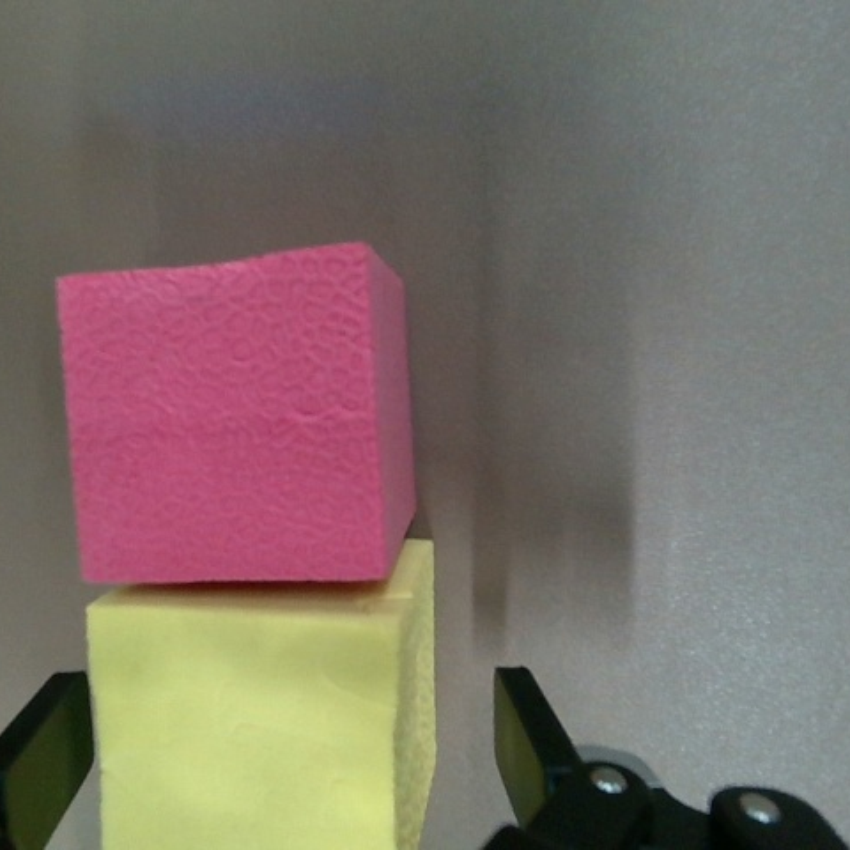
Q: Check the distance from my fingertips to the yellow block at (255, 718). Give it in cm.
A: Approximately 4.2 centimeters.
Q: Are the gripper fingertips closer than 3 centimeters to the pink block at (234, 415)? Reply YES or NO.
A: NO.
